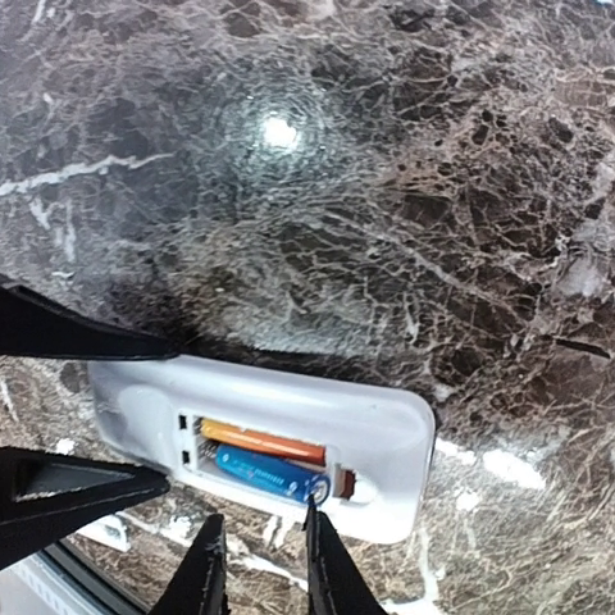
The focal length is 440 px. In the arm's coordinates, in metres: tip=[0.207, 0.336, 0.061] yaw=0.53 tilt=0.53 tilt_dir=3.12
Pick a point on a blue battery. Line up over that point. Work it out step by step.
Blue battery: pixel (272, 474)
Going straight down, the gripper lands at: (312, 474)
Gap right in the picture ≈ -0.012 m
Gap up in the picture ≈ -0.003 m
Picture right, in the arm's axes = (cos(yaw), sin(yaw)) = (cos(0.53), sin(0.53)) = (0.863, 0.506)
Picture up, in the arm's axes = (-sin(yaw), cos(yaw)) = (-0.506, 0.863)
Move = gap right * picture right + gap up * picture up = -0.012 * (0.863, 0.506) + (-0.003) * (-0.506, 0.863) = (-0.009, -0.009) m
Goal = tip + move = (0.207, 0.336) + (-0.009, -0.009) = (0.198, 0.327) m
Distance to move = sqrt((-0.009)^2 + (-0.009)^2) = 0.013 m
Lined up already (within 0.02 m)? 0.013 < 0.02, so yes
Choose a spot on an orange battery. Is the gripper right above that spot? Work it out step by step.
Orange battery: pixel (213, 429)
Going straight down, the gripper lands at: (312, 474)
Gap right in the picture ≈ -0.035 m
Gap up in the picture ≈ 0.005 m
Picture right, in the arm's axes = (cos(yaw), sin(yaw)) = (cos(0.53), sin(0.53)) = (0.863, 0.506)
Picture up, in the arm's axes = (-sin(yaw), cos(yaw)) = (-0.506, 0.863)
Move = gap right * picture right + gap up * picture up = -0.035 * (0.863, 0.506) + 0.005 * (-0.506, 0.863) = (-0.033, -0.013) m
Goal = tip + move = (0.207, 0.336) + (-0.033, -0.013) = (0.174, 0.323) m
Distance to move = sqrt((-0.033)^2 + (-0.013)^2) = 0.035 m
Lined up (within 0.02 m)? 0.035 >= 0.02, so no
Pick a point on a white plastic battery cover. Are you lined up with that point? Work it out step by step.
White plastic battery cover: pixel (374, 429)
Going straight down, the gripper lands at: (312, 474)
Gap right in the picture ≈ 0.016 m
Gap up in the picture ≈ 0.016 m
Picture right, in the arm's axes = (cos(yaw), sin(yaw)) = (cos(0.53), sin(0.53)) = (0.863, 0.506)
Picture up, in the arm's axes = (-sin(yaw), cos(yaw)) = (-0.506, 0.863)
Move = gap right * picture right + gap up * picture up = 0.016 * (0.863, 0.506) + 0.016 * (-0.506, 0.863) = (0.006, 0.022) m
Goal = tip + move = (0.207, 0.336) + (0.006, 0.022) = (0.213, 0.358) m
Distance to move = sqrt(0.006^2 + 0.022^2) = 0.023 m
Lined up (within 0.02 m)? 0.023 >= 0.02, so no
